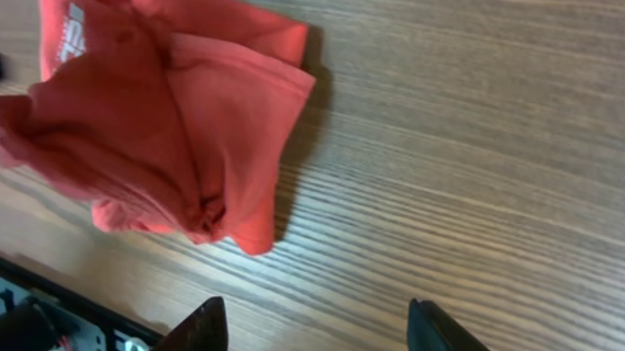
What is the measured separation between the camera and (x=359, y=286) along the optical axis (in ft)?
1.036

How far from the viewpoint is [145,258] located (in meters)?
0.414

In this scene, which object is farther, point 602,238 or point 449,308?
point 449,308

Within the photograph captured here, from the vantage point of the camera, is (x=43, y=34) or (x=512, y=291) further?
(x=43, y=34)

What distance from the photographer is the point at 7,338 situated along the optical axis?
1.385 feet

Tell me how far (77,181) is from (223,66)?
11.6cm

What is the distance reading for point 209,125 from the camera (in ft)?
0.952

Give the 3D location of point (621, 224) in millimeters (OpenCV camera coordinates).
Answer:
(176, 28, 227)

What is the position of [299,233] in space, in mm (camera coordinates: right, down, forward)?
(-10, 45, 325)

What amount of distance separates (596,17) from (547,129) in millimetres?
62

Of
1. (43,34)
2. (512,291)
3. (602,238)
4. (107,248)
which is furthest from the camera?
(107,248)

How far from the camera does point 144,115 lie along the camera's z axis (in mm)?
278

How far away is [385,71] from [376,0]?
4.3cm

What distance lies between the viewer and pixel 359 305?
32.1 cm

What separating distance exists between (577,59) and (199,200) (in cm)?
25.0

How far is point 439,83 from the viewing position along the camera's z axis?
247 millimetres

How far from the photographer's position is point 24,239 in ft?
1.634

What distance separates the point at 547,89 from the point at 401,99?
0.273 feet

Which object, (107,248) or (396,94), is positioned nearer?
(396,94)

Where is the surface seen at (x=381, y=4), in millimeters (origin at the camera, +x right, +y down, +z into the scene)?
(42, -105, 248)

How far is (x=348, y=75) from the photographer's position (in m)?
0.271

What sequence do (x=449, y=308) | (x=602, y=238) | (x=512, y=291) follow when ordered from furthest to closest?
(x=449, y=308) → (x=512, y=291) → (x=602, y=238)

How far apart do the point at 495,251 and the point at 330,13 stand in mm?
187
